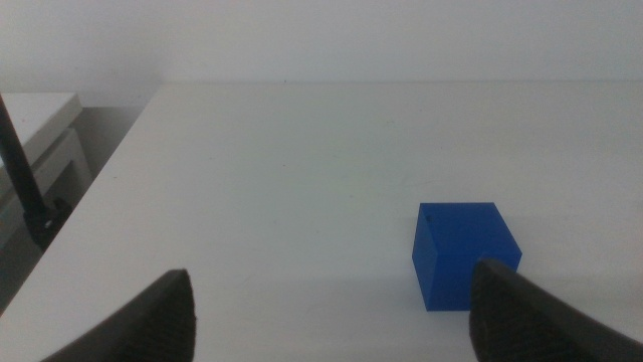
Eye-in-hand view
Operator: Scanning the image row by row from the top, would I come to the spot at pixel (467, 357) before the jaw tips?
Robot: No.
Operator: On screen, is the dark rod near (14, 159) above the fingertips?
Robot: Yes.
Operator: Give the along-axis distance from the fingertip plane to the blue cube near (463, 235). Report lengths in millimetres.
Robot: 148 mm.
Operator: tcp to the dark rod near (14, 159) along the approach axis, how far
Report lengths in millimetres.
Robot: 297 mm.
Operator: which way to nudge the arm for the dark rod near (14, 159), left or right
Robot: Left.
